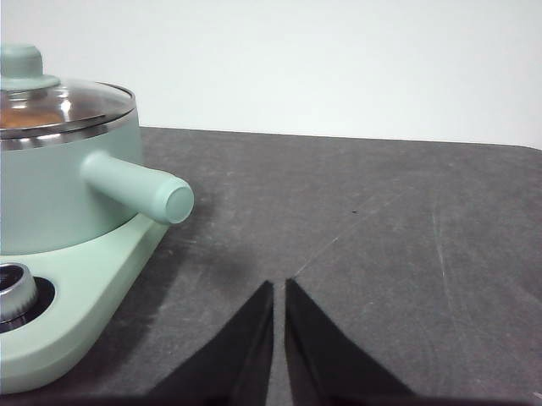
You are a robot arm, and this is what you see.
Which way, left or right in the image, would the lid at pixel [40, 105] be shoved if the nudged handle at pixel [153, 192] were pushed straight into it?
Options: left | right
left
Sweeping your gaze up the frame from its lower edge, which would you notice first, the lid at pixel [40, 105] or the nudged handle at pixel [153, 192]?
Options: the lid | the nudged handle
the nudged handle
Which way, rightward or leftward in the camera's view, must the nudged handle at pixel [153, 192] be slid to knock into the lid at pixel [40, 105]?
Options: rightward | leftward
leftward
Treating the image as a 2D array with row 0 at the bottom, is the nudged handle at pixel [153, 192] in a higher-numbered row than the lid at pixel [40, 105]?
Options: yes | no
no
